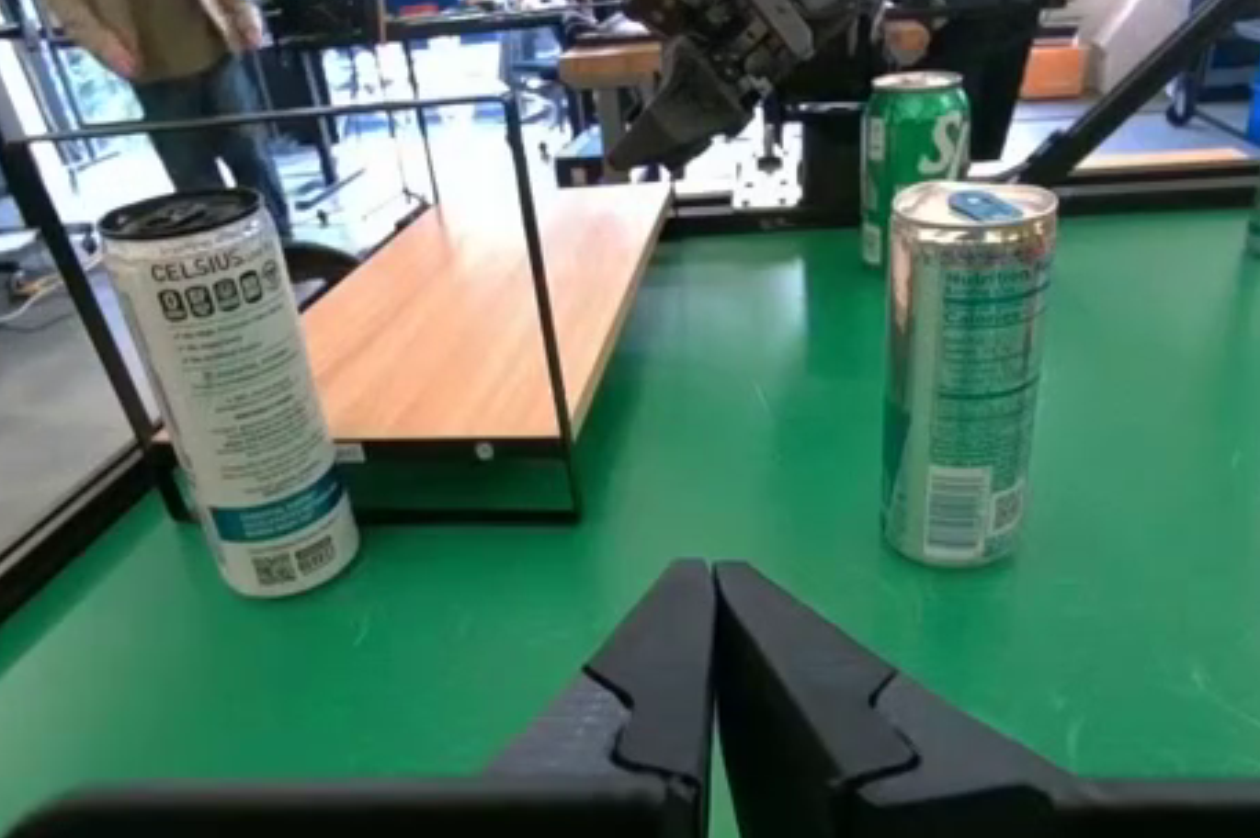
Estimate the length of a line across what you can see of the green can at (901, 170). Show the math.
Physical span ≈ 6.2 cm
Edge pixels: (864, 170), (963, 170)
Span in pixels = 963 - 864 = 99 px
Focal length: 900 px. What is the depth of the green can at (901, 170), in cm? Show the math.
Depth = focal length * physical span / span in pixels = 900 * 6.2 / 99 = 56.4 cm
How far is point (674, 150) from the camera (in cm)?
55.5
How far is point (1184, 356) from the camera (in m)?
0.476
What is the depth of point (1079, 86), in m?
3.834
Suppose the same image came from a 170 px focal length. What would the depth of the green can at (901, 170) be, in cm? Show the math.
Depth = focal length * physical span / span in pixels = 170 * 6.2 / 99 = 10.6 cm
